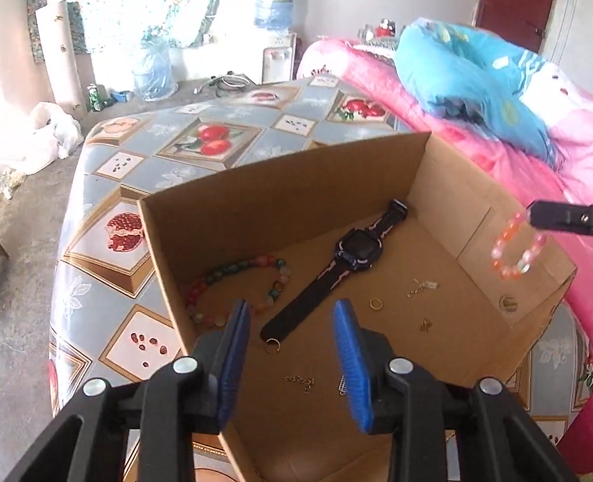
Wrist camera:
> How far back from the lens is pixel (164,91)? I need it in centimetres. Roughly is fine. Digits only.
157
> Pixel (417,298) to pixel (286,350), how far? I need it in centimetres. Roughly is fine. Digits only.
14
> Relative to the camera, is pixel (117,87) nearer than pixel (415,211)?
no
